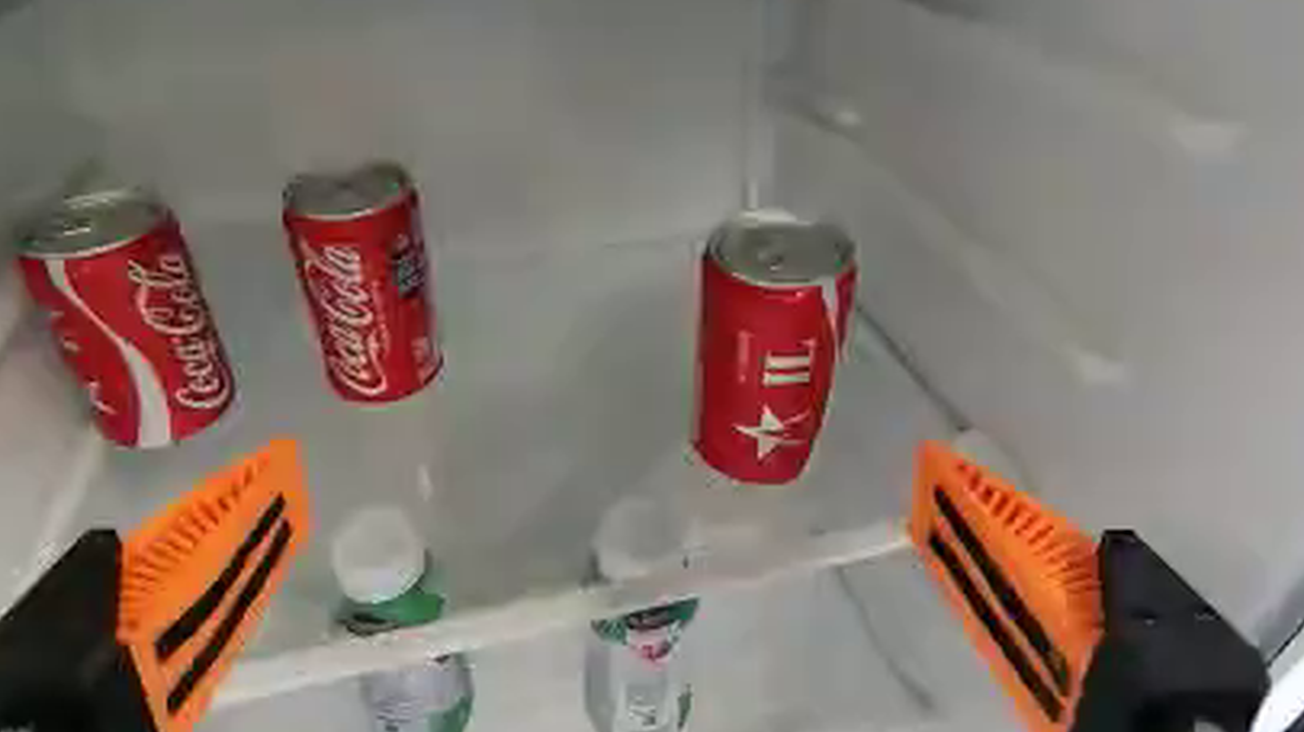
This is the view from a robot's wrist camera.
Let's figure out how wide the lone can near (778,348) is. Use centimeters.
The lone can near (778,348): about 5.5cm.

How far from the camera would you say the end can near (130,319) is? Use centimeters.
Roughly 30.5cm from the viewpoint.

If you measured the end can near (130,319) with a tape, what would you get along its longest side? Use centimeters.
Around 11.1cm long.

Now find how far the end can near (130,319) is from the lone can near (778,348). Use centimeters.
roughly 25.4cm

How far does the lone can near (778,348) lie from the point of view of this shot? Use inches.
I'd estimate 11.0in.

